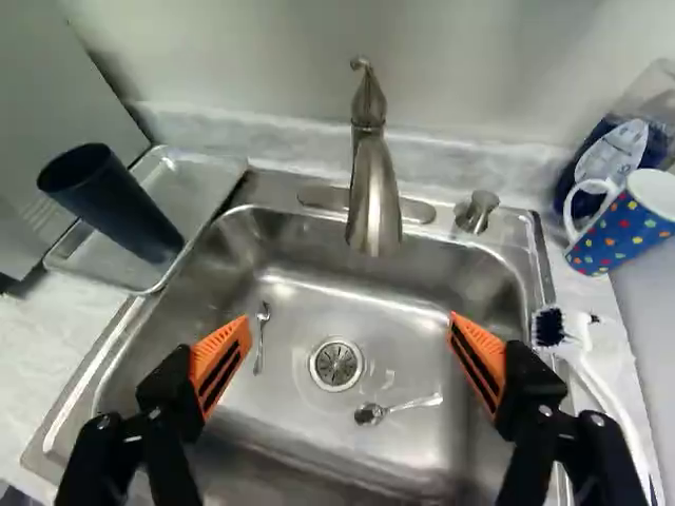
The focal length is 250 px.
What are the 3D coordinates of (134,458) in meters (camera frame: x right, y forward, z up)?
(-0.090, 0.103, -0.083)

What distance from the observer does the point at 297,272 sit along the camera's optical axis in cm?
61.3

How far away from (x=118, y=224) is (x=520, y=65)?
58.2 centimetres

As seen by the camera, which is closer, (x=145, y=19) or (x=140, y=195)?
(x=140, y=195)

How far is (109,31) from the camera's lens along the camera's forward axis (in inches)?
16.38

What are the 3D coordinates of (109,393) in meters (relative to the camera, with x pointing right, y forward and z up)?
(-0.318, 0.329, -0.177)

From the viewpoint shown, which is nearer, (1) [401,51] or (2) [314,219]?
(1) [401,51]

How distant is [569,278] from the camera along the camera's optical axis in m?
0.388

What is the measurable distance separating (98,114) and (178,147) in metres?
0.144

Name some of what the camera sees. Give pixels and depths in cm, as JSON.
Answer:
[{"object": "steel sink", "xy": [422, 364], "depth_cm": 53.2}, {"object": "shallow metal tray", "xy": [206, 192], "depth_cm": 50.2}, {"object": "dark-blue tapered cup", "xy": [119, 208], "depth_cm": 31.7}, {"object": "pale label", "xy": [616, 150], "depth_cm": 31.5}]

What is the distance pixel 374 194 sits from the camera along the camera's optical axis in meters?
0.213

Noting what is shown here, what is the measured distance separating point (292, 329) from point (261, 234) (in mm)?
227

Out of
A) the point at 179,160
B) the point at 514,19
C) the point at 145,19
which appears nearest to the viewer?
the point at 514,19

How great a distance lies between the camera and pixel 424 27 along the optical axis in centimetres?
32.5

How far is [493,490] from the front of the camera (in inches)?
12.88

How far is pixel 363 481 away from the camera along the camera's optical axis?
0.425 m

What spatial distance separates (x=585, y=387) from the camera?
304 millimetres

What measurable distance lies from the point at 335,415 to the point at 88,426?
0.470 m
